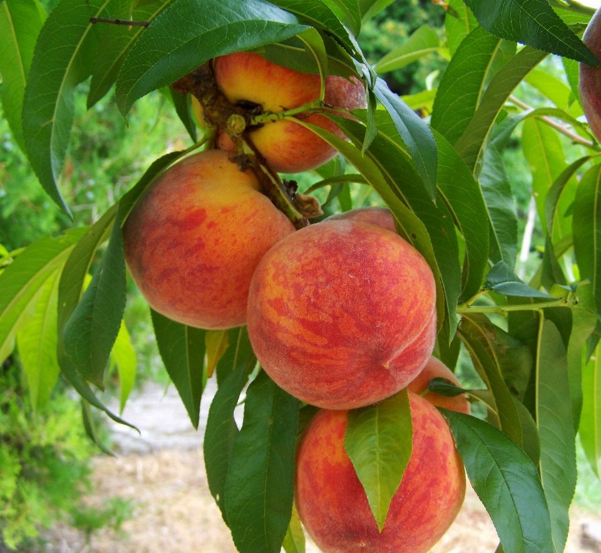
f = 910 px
Seen from the camera, the fruit stem located at (239, 138) lies at a depth of 39.6 centimetres.
From the lens, the green leaf located at (414, 200) is about 37.5 centimetres away.
For the surface at (575, 332) versus the peach located at (342, 314), closer to the camera is the peach located at (342, 314).
The direct distance between the fruit stem located at (239, 138) and the green leaf located at (414, 200) works out to 8.2 centimetres.
Of the surface at (597, 429) and the surface at (385, 453), the one with the larger depth is the surface at (597, 429).
In this image, the depth of the surface at (291, 121) is roughly 38.0 centimetres.
The direct distance between the surface at (575, 332) and the peach located at (342, 314) works out to 15.1 centimetres.
